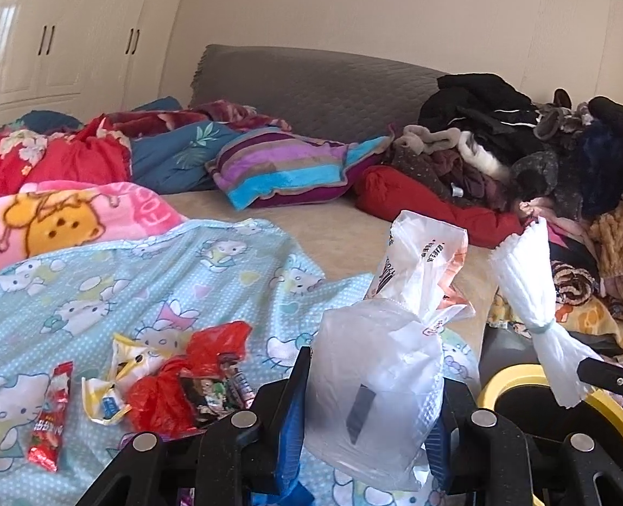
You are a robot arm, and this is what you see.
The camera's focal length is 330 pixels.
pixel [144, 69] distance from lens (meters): 2.345
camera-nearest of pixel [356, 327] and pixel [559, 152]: pixel [356, 327]
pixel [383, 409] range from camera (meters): 0.084
